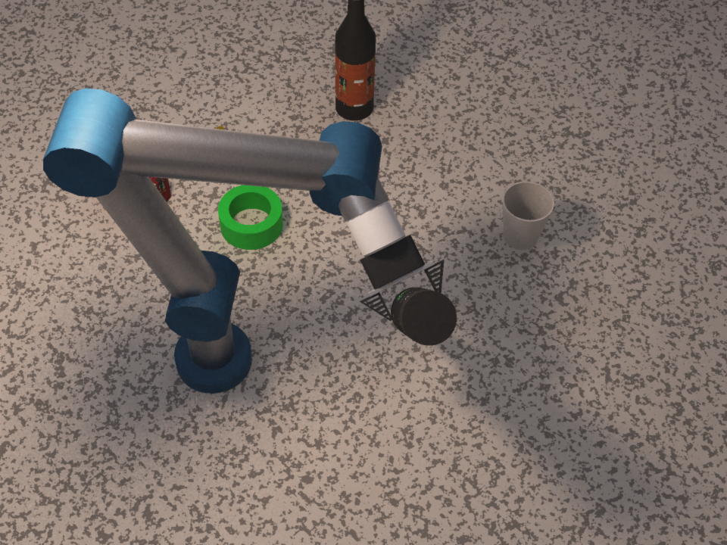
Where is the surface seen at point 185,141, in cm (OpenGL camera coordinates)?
(-24.0, 17.6, -152.7)

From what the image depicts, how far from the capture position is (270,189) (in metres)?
2.073

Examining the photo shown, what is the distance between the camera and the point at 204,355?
1829 millimetres

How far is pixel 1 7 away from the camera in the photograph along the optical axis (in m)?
2.416

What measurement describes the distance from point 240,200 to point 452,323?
652mm

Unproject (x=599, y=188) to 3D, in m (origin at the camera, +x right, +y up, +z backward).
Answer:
(0.446, 0.158, -2.151)

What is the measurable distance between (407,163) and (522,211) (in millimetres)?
249

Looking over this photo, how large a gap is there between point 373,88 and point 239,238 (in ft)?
1.389

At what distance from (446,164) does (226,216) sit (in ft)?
1.448

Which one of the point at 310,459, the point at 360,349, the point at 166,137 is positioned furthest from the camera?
the point at 360,349

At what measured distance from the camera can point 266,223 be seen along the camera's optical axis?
6.650 feet

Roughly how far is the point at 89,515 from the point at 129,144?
0.614 metres

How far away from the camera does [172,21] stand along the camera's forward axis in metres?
2.400

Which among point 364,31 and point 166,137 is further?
point 364,31

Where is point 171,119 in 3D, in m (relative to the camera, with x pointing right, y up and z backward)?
(-0.377, 0.301, -2.236)

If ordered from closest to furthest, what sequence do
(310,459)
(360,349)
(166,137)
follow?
1. (166,137)
2. (310,459)
3. (360,349)

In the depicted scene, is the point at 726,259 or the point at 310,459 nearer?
the point at 310,459

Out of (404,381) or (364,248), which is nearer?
(364,248)

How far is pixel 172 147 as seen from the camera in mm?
1515

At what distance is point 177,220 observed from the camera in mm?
1625

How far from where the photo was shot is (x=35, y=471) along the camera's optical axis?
5.872 ft

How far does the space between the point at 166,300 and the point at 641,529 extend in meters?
0.879

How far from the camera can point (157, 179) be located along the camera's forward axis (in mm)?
2051
